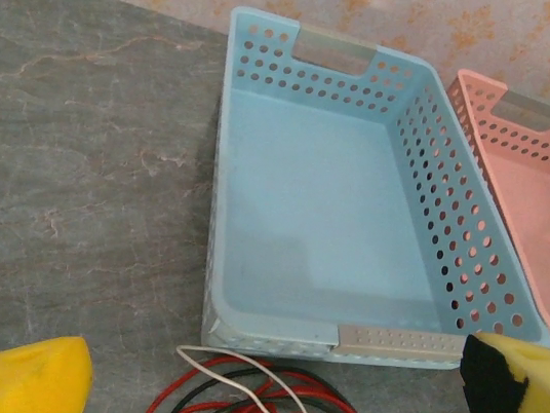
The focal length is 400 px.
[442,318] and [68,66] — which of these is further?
[68,66]

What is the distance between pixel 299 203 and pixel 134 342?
173 millimetres

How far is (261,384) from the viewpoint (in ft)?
0.84

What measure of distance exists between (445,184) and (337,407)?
0.690 feet

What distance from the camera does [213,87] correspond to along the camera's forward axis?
1.349ft

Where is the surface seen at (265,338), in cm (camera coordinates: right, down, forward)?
(-0.5, 6.5, 20.0)

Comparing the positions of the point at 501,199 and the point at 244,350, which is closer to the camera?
the point at 244,350

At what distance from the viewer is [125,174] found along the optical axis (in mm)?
316

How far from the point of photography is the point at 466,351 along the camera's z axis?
9.2 cm

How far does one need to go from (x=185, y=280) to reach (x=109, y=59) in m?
0.24

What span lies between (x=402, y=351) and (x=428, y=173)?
0.21m

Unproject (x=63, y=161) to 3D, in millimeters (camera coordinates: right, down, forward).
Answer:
(-162, -34, 305)

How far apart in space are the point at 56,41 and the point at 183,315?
296mm

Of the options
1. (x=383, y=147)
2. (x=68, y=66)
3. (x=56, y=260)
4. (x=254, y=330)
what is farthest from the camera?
(x=383, y=147)

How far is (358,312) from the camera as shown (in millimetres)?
309

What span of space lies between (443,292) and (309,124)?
0.676 feet

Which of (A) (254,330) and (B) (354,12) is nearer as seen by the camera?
(A) (254,330)

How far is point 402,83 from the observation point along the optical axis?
1.388 feet

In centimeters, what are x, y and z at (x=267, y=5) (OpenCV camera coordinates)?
(-0.9, -22.7, 45.4)

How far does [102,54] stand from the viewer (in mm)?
387

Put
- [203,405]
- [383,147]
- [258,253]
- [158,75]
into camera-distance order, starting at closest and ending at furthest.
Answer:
1. [203,405]
2. [258,253]
3. [158,75]
4. [383,147]

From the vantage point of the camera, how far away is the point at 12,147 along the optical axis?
0.30m

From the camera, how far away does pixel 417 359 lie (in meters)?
0.23
